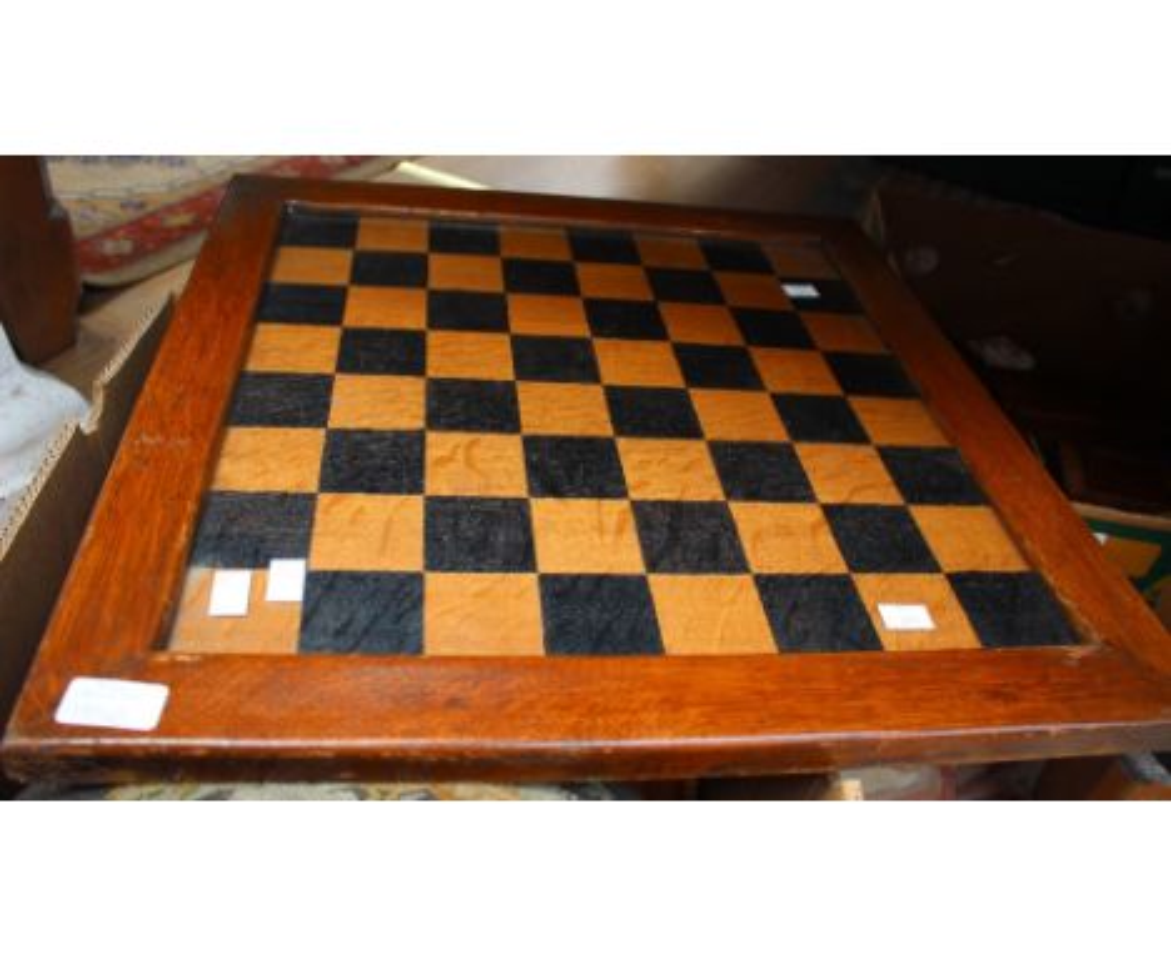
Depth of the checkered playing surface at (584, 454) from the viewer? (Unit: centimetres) 78.1 centimetres
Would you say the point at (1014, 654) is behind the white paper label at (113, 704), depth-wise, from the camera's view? yes
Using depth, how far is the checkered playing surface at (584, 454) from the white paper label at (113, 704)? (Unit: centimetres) 28.4 centimetres
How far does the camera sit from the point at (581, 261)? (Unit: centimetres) 98.6 centimetres
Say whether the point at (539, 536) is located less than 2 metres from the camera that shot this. yes
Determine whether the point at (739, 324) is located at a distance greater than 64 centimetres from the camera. yes
